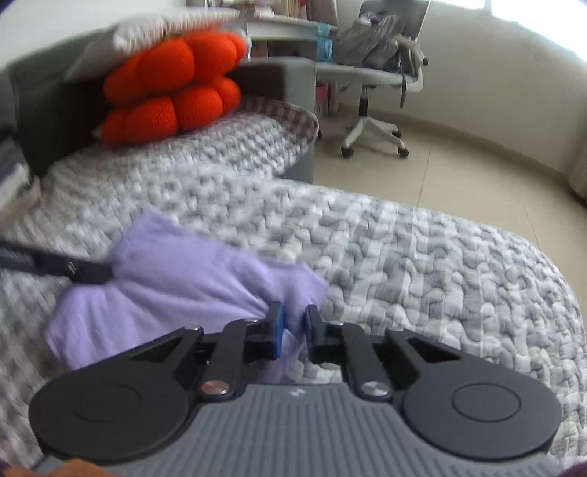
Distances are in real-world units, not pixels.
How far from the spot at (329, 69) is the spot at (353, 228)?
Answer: 123.3 centimetres
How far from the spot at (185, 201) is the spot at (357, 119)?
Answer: 143.9 centimetres
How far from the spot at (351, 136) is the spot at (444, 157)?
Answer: 60.6 centimetres
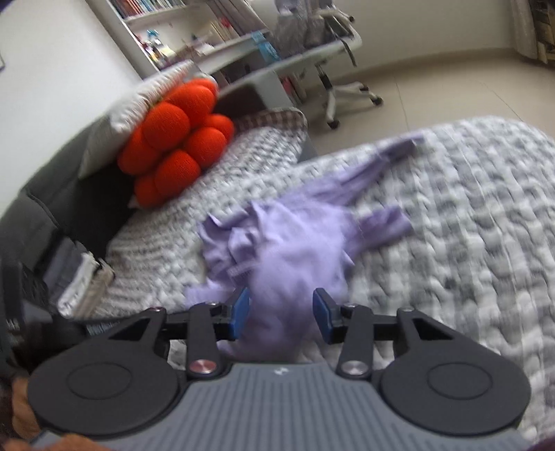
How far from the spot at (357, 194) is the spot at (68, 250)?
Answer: 63.5 centimetres
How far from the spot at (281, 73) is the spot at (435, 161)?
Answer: 131.3 centimetres
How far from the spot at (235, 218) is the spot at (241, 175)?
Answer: 26.2 centimetres
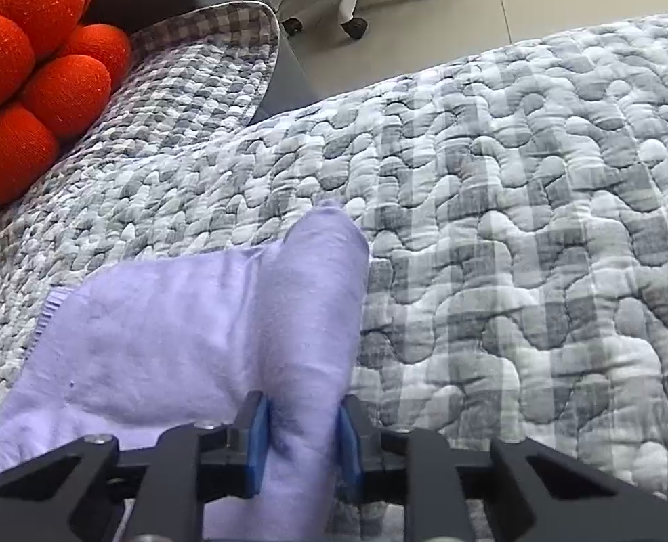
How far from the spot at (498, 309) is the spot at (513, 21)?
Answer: 115.3 centimetres
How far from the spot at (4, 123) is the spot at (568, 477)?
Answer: 66.4 centimetres
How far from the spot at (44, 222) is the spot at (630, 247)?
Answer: 44.5 centimetres
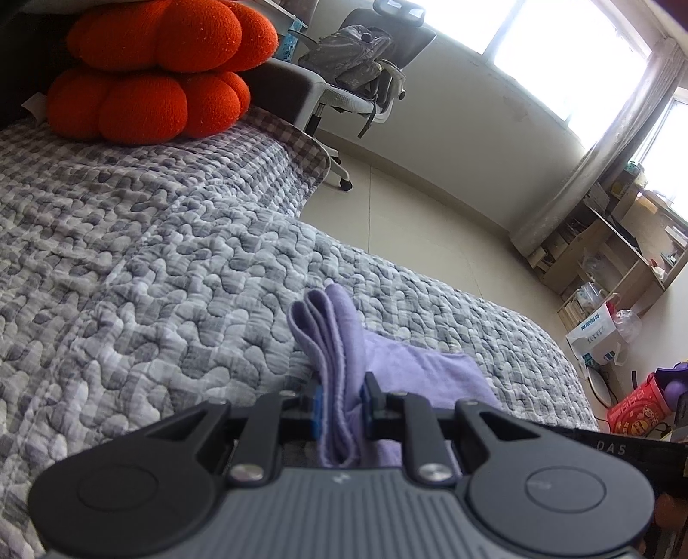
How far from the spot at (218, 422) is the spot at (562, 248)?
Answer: 250.4 centimetres
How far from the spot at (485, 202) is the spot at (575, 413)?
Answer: 214.3 centimetres
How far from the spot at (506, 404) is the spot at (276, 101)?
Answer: 65.8 centimetres
